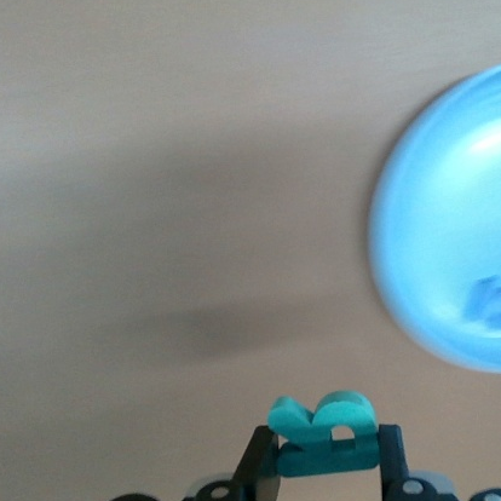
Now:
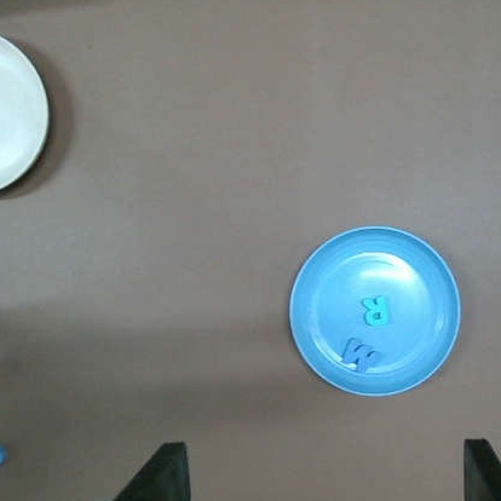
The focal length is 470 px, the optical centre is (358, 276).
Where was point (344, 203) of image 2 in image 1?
[462, 14]
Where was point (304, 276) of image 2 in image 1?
[402, 181]
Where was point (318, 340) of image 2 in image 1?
[433, 291]
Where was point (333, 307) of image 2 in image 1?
[455, 230]
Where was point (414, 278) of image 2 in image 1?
out of view
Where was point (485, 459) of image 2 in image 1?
on the gripper
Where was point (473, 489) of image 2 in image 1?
on the gripper
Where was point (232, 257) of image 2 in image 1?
[249, 159]
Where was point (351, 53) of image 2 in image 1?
out of view
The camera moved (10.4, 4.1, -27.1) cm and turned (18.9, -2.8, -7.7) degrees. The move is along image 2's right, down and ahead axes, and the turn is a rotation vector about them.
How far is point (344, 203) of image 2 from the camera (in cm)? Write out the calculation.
In image 1: (462, 14)
Lens distortion: small
Without the rotation = (462, 14) rotated by (-18.9, 2.8, 7.7) degrees = (495, 204)
Disparity in x = 495 - 344 = 151 px
Pixels from centre = 495 - 358 = 137 px
Depth = (focal length · move right - pixels from centre · move ahead) / disparity = (470 · 10.4 - 137 · (-27.1)) / 151 = (4888 - (-3712.7)) / 151 = 8600.7 / 151 = 57.0 cm
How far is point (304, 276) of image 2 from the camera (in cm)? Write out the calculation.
In image 1: (402, 181)
Lens distortion: small
Without the rotation = (402, 181) rotated by (-18.9, 2.8, 7.7) degrees = (427, 345)
Disparity in x = 427 - 304 = 123 px
Pixels from centre = 427 - 358 = 69 px
Depth = (focal length · move right - pixels from centre · move ahead) / disparity = (470 · 10.4 - 69 · (-27.1)) / 123 = (4888 - (-1869.9)) / 123 = 6757.9 / 123 = 54.9 cm
